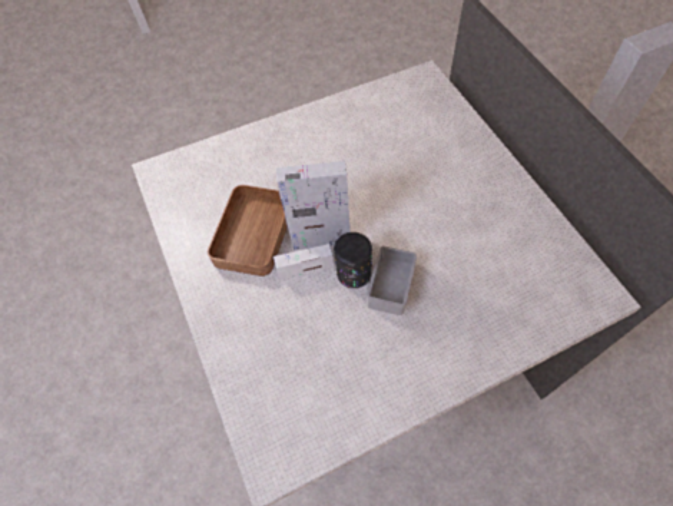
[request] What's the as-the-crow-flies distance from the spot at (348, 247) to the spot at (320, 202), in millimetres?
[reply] 100
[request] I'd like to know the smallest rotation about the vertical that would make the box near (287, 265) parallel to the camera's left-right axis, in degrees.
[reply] 14
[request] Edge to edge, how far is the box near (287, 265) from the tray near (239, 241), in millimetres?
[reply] 10
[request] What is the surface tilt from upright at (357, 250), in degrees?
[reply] 90
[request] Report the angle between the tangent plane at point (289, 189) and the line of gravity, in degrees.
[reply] 0
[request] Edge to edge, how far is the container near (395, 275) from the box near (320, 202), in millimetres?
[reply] 73
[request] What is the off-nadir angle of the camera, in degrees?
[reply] 31
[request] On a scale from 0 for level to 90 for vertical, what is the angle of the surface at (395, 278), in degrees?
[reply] 0
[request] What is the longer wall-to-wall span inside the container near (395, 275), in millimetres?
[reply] 115
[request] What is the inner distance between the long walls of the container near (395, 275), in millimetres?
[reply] 67
